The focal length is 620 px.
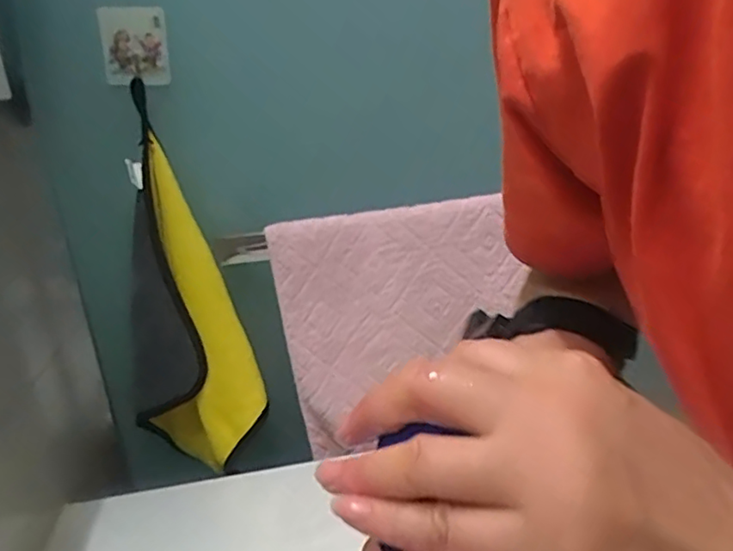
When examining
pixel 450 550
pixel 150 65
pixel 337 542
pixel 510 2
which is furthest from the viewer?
pixel 150 65

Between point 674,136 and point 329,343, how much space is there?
1.698 feet

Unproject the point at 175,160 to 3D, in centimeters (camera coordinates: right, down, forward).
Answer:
(-19.8, -11.9, 64.2)

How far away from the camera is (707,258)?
0.647ft

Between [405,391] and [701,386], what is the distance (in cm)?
11.3

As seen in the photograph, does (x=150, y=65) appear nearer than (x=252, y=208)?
Yes

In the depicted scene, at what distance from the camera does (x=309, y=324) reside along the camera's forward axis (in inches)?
26.47

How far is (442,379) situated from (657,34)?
121mm

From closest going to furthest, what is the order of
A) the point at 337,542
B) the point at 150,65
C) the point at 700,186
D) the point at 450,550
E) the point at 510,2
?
the point at 450,550 < the point at 700,186 < the point at 510,2 < the point at 337,542 < the point at 150,65

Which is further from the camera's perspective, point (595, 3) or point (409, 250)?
point (409, 250)

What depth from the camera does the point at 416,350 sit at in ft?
2.285

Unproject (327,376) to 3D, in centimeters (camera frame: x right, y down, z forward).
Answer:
(-4.3, 11.1, 68.4)

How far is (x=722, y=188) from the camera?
0.187 m

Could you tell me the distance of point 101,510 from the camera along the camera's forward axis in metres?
0.624

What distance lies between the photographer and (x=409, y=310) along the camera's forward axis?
0.671m

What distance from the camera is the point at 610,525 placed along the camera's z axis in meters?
0.157

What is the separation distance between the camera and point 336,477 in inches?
8.13

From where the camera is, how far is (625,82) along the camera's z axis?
0.193m

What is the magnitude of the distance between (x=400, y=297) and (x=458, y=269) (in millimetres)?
71

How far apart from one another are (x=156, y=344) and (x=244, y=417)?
0.123 metres

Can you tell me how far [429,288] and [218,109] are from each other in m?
0.305

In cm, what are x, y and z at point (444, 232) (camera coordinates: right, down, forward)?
(8.2, -4.5, 65.7)

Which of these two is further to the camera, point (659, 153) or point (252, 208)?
point (252, 208)
